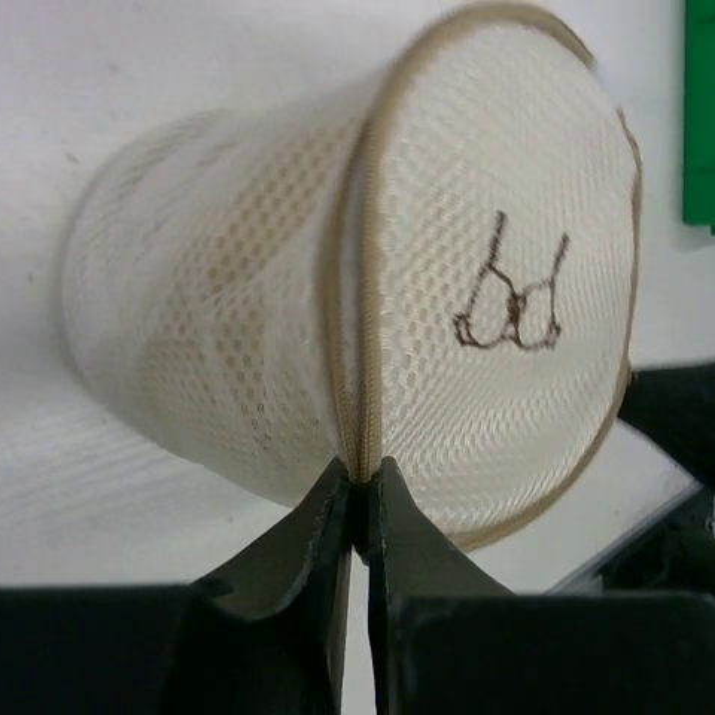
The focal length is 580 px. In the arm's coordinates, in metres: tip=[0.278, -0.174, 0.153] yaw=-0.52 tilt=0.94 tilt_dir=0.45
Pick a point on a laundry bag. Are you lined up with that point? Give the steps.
Laundry bag: at (373, 268)
Spot straight below the gripper: (184, 385)
Gap right in the image: about -0.007 m (measured in the arm's xy plane; from this camera angle, the point appears right of the landing spot)
Gap up in the image: about 0.047 m
Image right, in the arm's axes = (cos(yaw), sin(yaw)) = (cos(-0.52), sin(-0.52)) = (0.868, -0.497)
Image up, in the arm's axes = (-sin(yaw), cos(yaw)) = (0.497, 0.868)
Move = gap right * image right + gap up * image up = -0.007 * (0.868, -0.497) + 0.047 * (0.497, 0.868) = (0.017, 0.044) m
New position = tip + move = (0.278, -0.174) + (0.017, 0.044) = (0.295, -0.130) m
Length of the move = sqrt(0.017^2 + 0.044^2) = 0.047 m
Lined up (within 0.02 m)? 0.047 >= 0.02, so no
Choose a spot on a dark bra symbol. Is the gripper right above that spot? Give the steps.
Dark bra symbol: at (508, 334)
Spot straight below the gripper: (184, 385)
Gap right in the image: about 0.050 m
Gap up in the image: about 0.030 m
Image right, in the arm's axes = (cos(yaw), sin(yaw)) = (cos(-0.52), sin(-0.52)) = (0.868, -0.497)
Image up, in the arm's axes = (-sin(yaw), cos(yaw)) = (0.497, 0.868)
Move = gap right * image right + gap up * image up = 0.050 * (0.868, -0.497) + 0.030 * (0.497, 0.868) = (0.058, 0.001) m
New position = tip + move = (0.278, -0.174) + (0.058, 0.001) = (0.336, -0.173) m
Length of the move = sqrt(0.058^2 + 0.001^2) = 0.058 m
Lined up (within 0.02 m)? 0.058 >= 0.02, so no
